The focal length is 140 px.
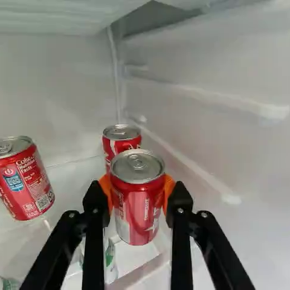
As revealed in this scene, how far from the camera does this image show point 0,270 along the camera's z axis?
1.339 feet

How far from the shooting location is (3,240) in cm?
48.1

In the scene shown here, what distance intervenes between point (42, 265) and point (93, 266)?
0.03 m

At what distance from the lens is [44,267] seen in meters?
0.08

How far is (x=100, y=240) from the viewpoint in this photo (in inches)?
3.82

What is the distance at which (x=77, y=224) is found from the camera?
0.11 m

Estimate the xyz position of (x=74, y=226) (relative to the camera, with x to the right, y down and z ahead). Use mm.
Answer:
(-56, 65, 110)

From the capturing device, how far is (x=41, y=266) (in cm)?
7.9

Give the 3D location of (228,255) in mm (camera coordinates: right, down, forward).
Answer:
(54, 71, 91)

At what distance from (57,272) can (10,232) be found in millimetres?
670

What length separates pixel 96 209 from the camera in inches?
4.85

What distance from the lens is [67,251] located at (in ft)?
0.33

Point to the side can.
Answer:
[18, 184]
